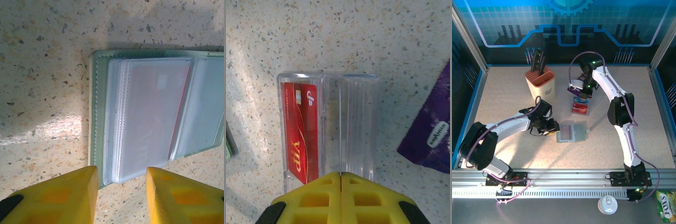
Q1. Which way to the card holder at pixel <158, 112> from the tool tip, left or right?
A1. Right

Q2. The card holder at pixel <158, 112>: how far in front of the fingers, along the direction the hand points?
A2. Approximately 5.5 centimeters

